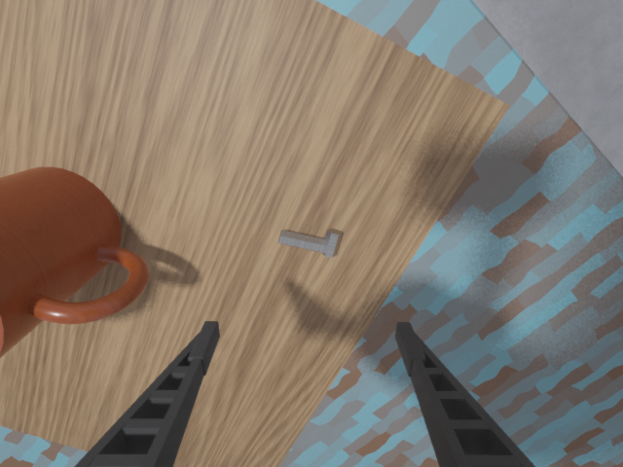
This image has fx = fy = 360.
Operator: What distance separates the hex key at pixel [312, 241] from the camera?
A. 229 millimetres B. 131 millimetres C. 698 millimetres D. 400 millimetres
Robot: A
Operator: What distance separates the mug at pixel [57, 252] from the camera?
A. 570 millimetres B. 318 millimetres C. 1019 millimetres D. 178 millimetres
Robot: D
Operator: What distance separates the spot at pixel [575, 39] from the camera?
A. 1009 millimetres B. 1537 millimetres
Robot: A
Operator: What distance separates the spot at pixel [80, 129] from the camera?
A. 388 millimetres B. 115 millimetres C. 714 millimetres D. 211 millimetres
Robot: D
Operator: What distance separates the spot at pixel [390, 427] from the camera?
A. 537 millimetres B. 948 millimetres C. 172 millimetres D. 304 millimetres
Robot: D
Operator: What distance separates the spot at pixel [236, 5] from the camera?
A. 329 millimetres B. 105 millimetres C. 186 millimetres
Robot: C
